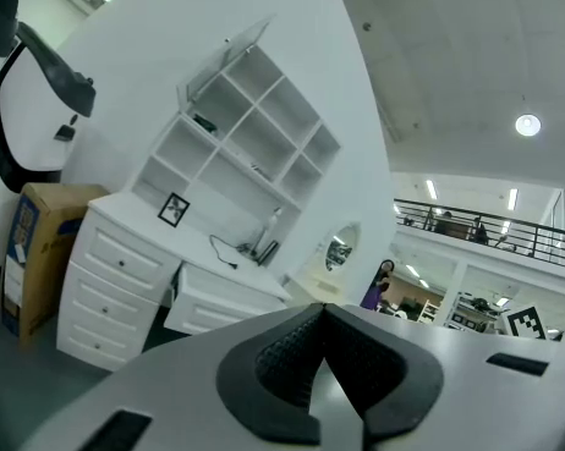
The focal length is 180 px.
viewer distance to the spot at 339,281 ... 2.00 m
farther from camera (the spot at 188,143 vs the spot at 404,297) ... The spot at 404,297
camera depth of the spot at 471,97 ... 2.26 m
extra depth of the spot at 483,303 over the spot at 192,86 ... 1.42 m
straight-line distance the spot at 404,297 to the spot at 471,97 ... 6.11 m
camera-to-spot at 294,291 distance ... 1.56 m
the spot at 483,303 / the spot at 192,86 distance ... 4.88 m
